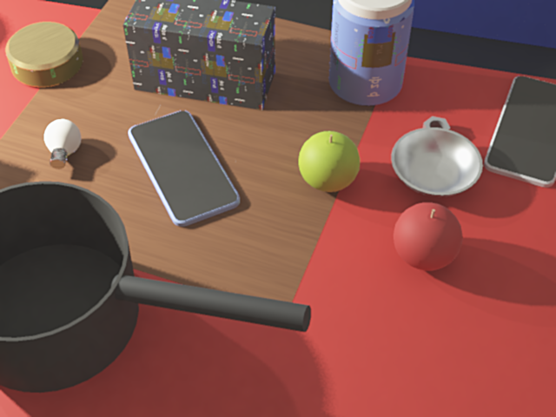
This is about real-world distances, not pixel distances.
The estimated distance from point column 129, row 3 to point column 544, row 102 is 53.1 cm.
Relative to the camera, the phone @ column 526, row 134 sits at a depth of 96.4 cm.
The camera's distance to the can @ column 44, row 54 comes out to 100.6 cm.
